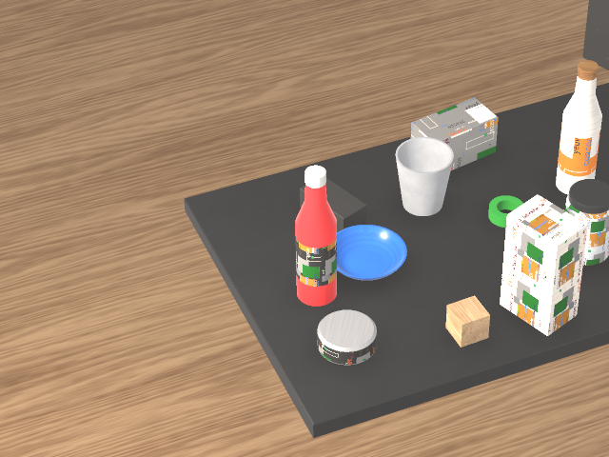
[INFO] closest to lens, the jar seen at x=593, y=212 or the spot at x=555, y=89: The jar seen at x=593, y=212
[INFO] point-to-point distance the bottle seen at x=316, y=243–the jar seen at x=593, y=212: 0.42 metres
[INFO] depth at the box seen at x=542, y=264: 2.45 metres
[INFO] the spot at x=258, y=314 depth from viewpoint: 2.56 metres
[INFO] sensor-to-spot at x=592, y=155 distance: 2.71 metres
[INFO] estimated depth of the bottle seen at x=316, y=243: 2.49 metres
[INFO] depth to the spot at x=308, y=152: 3.86 metres
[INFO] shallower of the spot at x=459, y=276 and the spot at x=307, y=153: The spot at x=459, y=276
